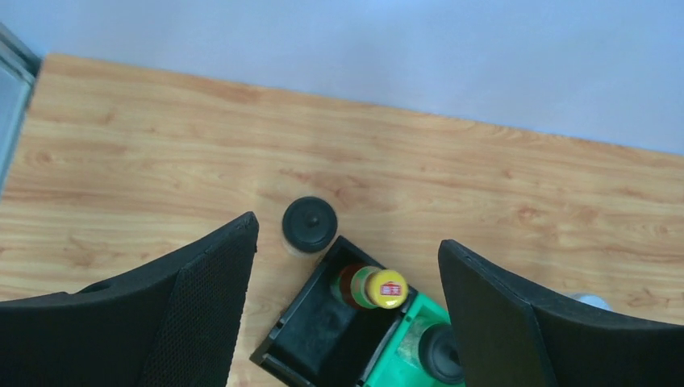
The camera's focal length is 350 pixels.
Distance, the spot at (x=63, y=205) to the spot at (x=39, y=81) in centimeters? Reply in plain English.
The spot at (x=39, y=81) lies at a distance from the spot at (x=63, y=205) of about 17.8 centimeters.
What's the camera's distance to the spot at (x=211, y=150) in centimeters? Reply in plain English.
The range from the camera to the spot at (x=211, y=150) is 49.4 centimeters.
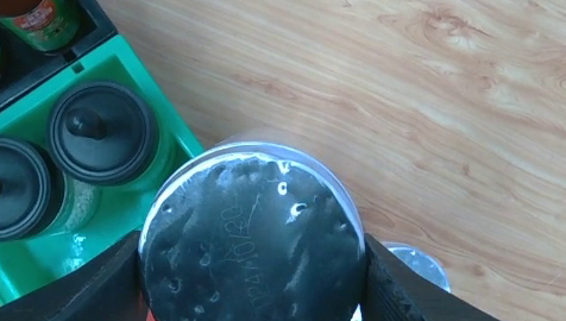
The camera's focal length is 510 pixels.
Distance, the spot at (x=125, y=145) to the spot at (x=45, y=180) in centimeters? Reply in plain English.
The spot at (x=45, y=180) lies at a distance from the spot at (x=125, y=145) of about 4.8 centimeters.
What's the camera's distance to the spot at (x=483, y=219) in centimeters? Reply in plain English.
The range from the camera to the spot at (x=483, y=219) is 42.4 centimeters.
